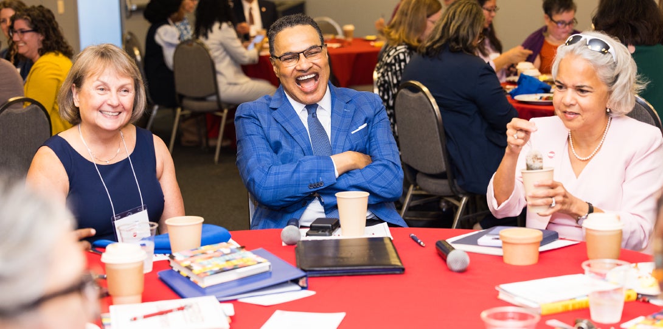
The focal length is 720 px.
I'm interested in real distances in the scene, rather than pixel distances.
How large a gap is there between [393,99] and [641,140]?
102 inches

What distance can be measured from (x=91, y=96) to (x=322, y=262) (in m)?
1.12

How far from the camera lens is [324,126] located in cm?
275

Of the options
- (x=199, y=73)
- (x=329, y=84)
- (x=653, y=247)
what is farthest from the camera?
(x=199, y=73)

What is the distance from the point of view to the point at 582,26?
7305 millimetres

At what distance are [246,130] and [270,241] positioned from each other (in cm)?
69

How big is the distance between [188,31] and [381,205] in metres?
5.16

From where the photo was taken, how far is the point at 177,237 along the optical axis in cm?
187

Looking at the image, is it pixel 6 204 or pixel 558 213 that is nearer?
pixel 6 204

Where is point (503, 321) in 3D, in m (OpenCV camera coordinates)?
(0.31, 0.28, 1.28)

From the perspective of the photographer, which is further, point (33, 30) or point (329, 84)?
point (33, 30)

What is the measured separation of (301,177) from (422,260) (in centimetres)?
71

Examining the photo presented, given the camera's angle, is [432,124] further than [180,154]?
No

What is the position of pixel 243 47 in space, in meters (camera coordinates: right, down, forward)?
(-0.82, -1.10, 6.76)

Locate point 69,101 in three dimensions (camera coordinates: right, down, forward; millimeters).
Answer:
(-908, -217, 2500)

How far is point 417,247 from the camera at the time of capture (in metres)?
1.98

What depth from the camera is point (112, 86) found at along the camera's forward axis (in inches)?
97.0

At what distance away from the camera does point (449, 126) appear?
3898 mm

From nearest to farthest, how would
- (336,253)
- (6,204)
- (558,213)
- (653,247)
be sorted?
(6,204), (653,247), (336,253), (558,213)

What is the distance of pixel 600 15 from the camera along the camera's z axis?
397cm

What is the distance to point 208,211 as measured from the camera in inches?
205

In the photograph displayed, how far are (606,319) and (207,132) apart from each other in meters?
6.29

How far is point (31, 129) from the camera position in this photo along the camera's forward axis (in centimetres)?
344
